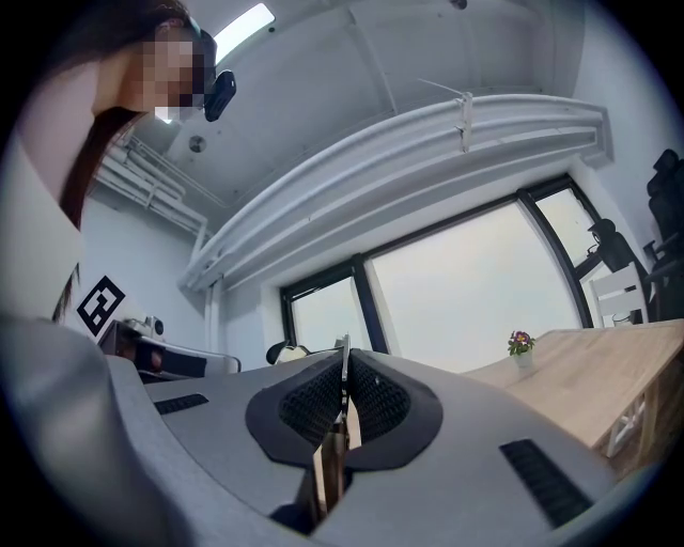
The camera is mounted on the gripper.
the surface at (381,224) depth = 1.12 m
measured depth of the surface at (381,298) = 1.31 m
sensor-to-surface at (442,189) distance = 0.99 m
